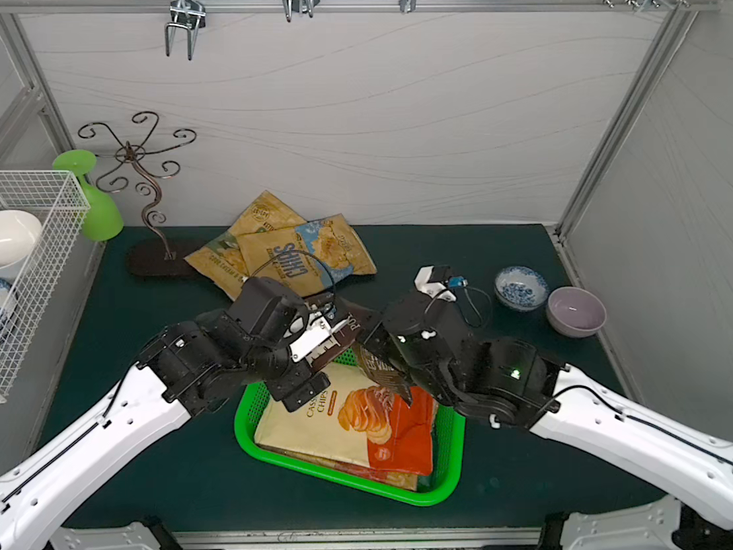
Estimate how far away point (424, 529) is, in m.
0.812
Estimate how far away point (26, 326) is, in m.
0.646
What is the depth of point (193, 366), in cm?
45.8
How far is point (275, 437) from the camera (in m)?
0.819
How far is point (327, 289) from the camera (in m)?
1.116
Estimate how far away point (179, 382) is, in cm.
45.5
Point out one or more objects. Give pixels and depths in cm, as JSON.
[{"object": "green plastic goblet", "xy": [104, 221], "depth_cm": 97.7}, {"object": "brown metal scroll stand", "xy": [153, 261], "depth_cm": 115.0}, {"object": "white bowl in rack", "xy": [0, 240], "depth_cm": 73.0}]
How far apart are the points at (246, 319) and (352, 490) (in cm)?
39.4
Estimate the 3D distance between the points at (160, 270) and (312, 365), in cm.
59.3
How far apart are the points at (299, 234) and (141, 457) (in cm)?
80.5
